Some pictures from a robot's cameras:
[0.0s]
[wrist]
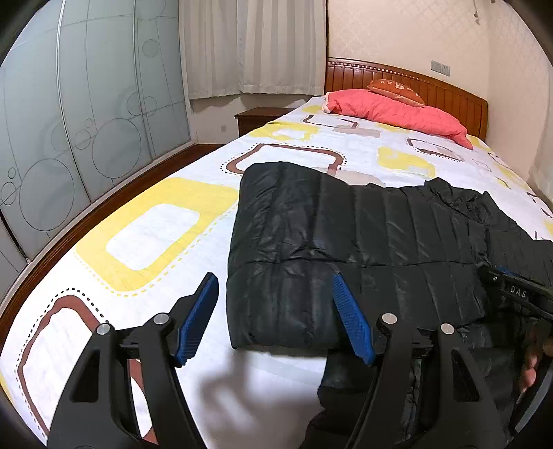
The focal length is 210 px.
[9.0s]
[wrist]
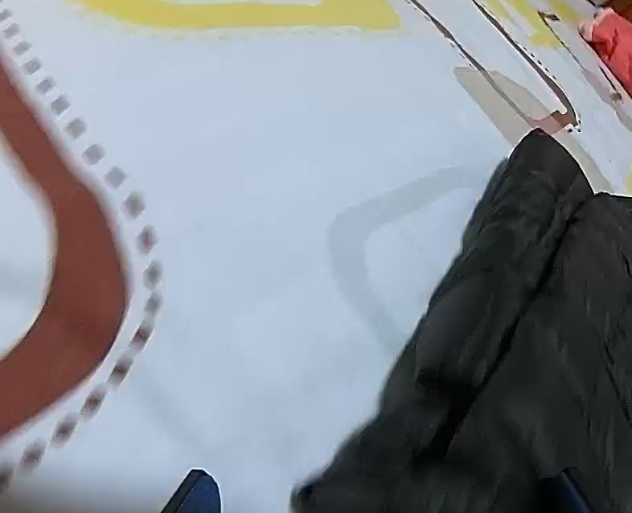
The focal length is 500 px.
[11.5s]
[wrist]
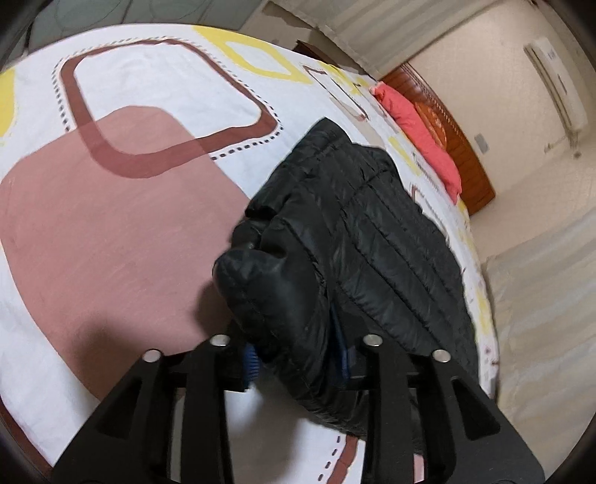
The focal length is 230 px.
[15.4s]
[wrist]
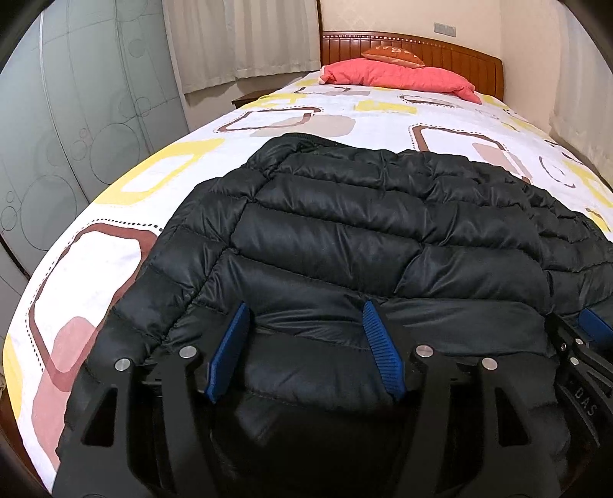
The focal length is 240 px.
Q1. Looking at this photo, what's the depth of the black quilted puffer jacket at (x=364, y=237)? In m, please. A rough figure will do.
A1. 0.12 m

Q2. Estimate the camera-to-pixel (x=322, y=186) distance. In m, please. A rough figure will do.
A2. 0.14 m

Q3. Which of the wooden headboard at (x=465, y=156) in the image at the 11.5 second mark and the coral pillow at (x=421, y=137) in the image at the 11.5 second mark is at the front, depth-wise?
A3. the coral pillow

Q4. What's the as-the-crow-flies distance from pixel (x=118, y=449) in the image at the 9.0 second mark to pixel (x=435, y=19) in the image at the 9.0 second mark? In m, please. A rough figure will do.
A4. 0.41 m

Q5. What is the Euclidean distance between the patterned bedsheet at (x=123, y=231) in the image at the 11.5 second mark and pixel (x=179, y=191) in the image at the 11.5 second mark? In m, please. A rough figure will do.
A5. 0.05 m

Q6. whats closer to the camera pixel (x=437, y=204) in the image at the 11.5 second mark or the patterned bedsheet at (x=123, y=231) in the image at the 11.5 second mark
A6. the patterned bedsheet at (x=123, y=231) in the image at the 11.5 second mark

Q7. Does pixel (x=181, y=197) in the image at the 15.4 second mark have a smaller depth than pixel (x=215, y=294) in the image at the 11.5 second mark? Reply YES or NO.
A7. NO

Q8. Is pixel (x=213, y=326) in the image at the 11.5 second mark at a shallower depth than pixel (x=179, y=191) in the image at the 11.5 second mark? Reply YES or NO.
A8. YES

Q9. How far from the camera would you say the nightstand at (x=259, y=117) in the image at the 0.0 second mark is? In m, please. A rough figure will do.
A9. 1.35 m

